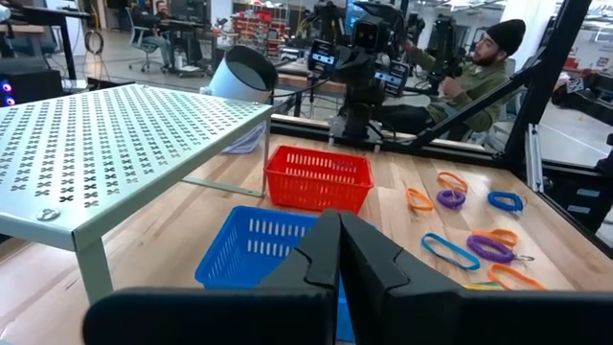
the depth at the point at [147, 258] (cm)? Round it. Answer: ~33 cm.
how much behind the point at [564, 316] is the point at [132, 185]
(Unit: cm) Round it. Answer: ~16 cm.
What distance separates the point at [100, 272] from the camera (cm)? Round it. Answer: ~16 cm.
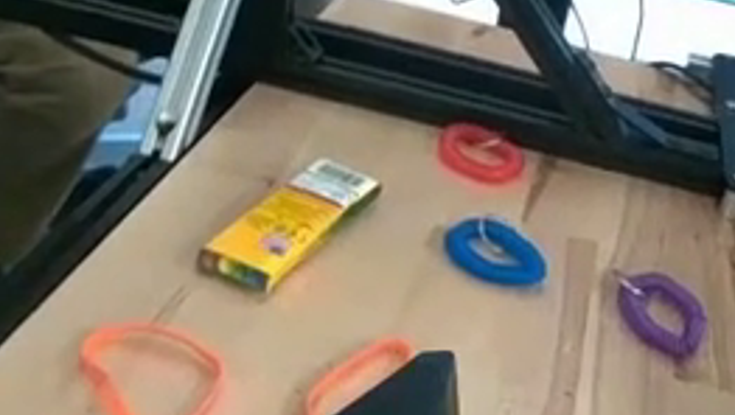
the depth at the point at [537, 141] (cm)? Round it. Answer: ~57 cm.
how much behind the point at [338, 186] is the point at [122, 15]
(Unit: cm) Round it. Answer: ~14 cm.
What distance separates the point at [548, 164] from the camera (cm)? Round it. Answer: ~56 cm.
